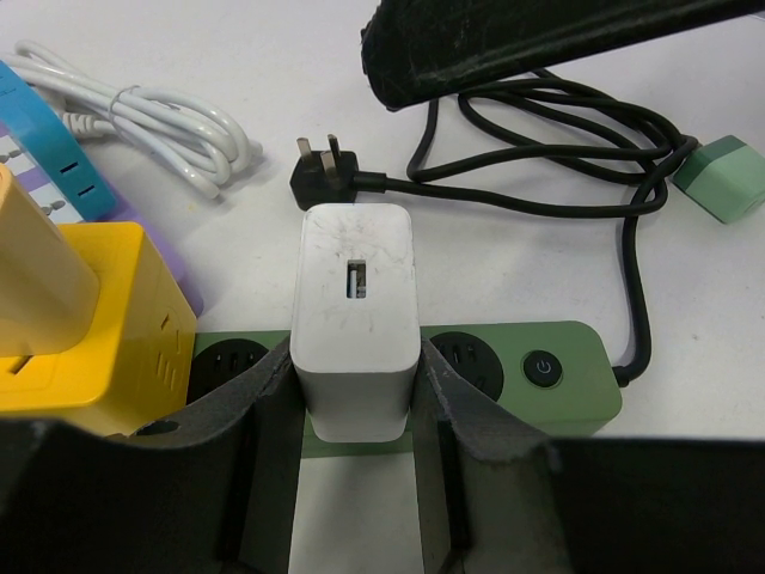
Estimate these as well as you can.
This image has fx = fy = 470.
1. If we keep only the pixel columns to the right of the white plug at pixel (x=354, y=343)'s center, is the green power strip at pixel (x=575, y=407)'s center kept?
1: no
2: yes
2
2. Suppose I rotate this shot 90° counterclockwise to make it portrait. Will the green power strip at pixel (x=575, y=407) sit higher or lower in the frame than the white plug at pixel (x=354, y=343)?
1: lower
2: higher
2
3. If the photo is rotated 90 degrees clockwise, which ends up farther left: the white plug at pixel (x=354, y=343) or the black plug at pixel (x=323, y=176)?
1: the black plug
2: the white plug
2
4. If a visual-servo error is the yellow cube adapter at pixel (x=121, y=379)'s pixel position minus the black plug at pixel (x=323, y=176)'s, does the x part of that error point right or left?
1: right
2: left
2
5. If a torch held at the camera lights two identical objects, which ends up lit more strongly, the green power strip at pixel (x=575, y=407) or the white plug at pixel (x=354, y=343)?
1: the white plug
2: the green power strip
1
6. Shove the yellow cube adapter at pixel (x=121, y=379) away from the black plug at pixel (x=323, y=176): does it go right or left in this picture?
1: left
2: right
1
